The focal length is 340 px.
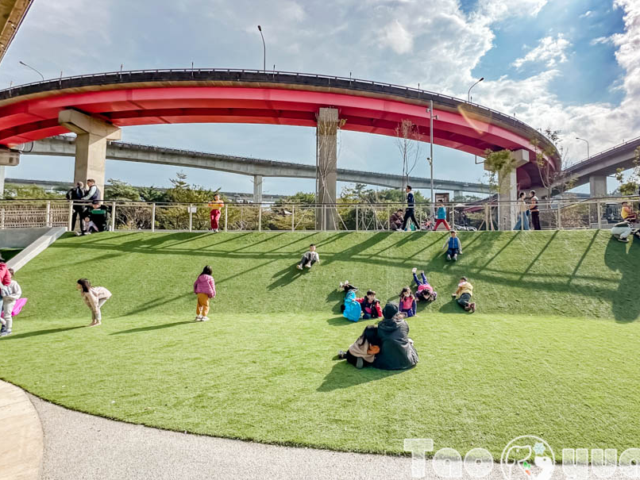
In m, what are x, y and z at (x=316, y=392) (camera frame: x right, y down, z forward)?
(-0.04, 1.90, 4.29)

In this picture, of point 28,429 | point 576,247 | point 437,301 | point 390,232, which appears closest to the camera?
point 28,429

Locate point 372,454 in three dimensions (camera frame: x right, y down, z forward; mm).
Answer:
(473, 1930, 3110)

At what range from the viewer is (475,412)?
3699 mm

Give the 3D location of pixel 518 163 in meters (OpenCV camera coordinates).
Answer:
(16.27, -6.33, 26.90)

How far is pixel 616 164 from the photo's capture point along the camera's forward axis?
3461cm

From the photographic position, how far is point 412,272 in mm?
10776

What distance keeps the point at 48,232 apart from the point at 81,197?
6.18 feet

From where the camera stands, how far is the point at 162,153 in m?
39.4

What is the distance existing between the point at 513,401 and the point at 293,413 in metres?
2.52

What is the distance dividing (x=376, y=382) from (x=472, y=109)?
22.3 meters

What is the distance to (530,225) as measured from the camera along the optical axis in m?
15.5

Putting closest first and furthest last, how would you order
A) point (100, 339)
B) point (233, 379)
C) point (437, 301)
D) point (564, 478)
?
1. point (564, 478)
2. point (233, 379)
3. point (100, 339)
4. point (437, 301)

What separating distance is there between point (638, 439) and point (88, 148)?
2697cm

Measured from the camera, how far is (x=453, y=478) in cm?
278

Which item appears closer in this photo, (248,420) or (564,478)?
(564,478)

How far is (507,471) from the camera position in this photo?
2.85 meters

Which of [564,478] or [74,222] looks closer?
[564,478]

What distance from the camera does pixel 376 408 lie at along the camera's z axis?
153 inches

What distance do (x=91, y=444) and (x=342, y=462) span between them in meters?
2.39

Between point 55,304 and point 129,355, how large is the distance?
5410 millimetres

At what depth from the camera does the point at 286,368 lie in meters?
5.12

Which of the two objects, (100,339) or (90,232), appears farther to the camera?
(90,232)
